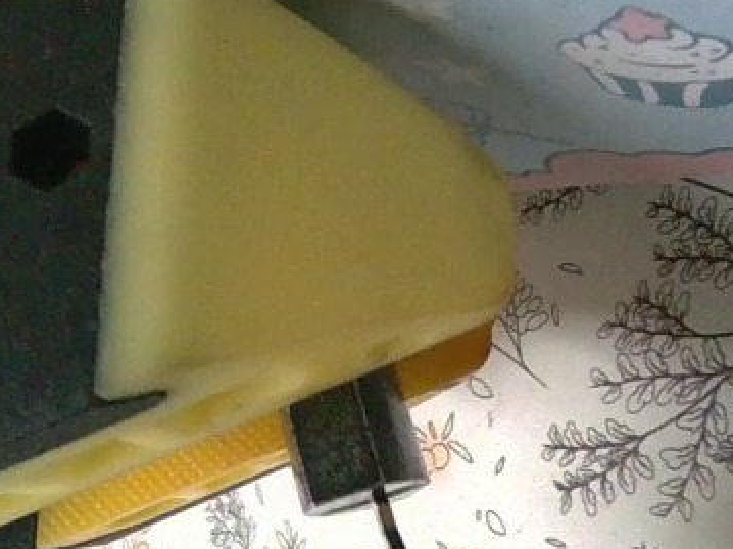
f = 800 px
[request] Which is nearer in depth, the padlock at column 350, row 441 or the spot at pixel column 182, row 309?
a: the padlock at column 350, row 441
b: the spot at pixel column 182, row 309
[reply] b
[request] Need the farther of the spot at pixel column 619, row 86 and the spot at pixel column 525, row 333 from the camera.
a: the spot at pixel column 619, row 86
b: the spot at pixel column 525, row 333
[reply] b
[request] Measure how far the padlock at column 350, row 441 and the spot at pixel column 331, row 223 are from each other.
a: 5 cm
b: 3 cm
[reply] b
